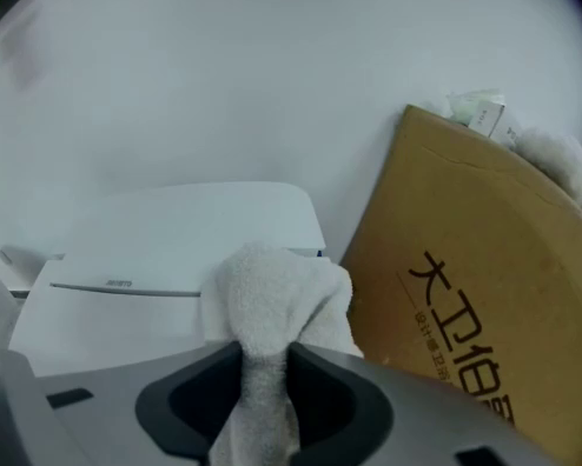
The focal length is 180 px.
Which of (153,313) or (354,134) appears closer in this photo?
(153,313)

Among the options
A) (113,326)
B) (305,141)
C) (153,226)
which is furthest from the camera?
(305,141)

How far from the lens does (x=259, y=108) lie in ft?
0.949

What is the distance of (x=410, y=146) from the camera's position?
0.315m

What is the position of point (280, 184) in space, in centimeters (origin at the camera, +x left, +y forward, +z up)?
(1.5, 27.4, 7.6)

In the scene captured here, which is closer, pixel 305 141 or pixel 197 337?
pixel 197 337

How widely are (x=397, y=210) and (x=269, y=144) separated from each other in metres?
0.297

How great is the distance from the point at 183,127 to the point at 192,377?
37.5cm

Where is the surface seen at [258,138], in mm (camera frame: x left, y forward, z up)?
(58, 323, 184)

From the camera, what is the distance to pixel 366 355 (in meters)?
0.413

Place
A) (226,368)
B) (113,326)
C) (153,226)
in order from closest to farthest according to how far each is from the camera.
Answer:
1. (226,368)
2. (113,326)
3. (153,226)

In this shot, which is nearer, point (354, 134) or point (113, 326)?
point (113, 326)

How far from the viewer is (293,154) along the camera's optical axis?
35.8cm

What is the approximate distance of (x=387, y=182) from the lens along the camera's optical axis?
0.394m

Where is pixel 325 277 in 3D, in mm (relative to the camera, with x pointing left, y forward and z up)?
(-26, 126, -32)

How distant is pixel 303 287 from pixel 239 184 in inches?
8.11

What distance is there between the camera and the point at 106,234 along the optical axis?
16.2 centimetres

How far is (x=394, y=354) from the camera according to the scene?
12.75 inches

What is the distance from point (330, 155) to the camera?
37.4 cm

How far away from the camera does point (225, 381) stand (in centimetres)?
6.8

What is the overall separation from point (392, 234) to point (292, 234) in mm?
287

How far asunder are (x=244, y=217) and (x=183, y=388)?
0.608 ft

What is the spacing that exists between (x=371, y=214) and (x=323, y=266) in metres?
0.383
